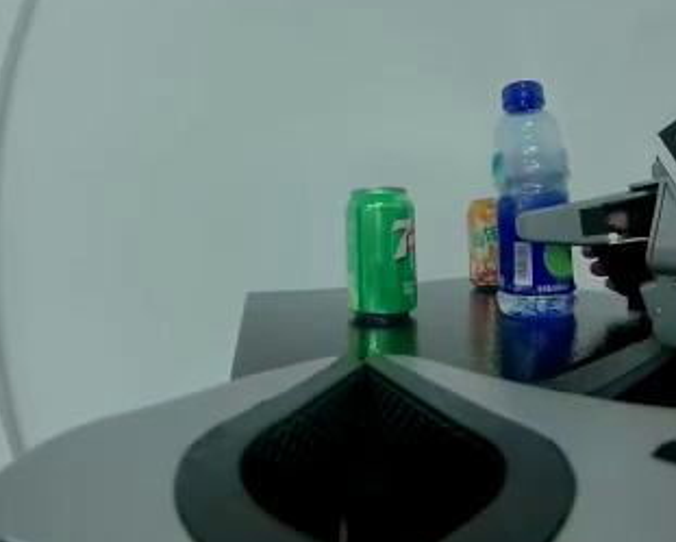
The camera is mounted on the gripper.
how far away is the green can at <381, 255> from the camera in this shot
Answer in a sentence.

From the lens, the green can at <381, 255> is about 10.9in away.

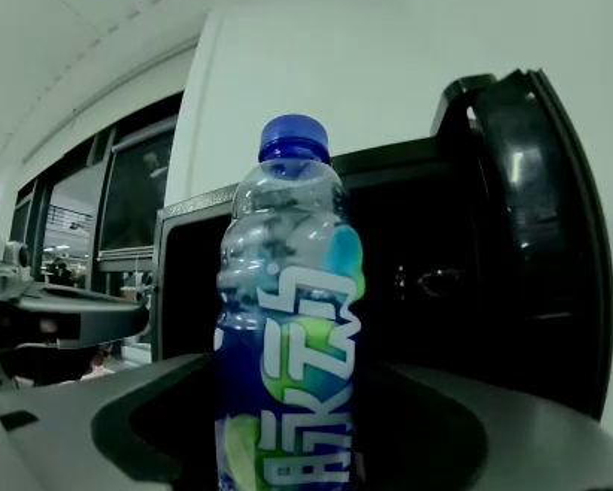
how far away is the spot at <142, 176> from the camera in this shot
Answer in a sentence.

From the lens, the spot at <142, 176> is about 44.8in away.

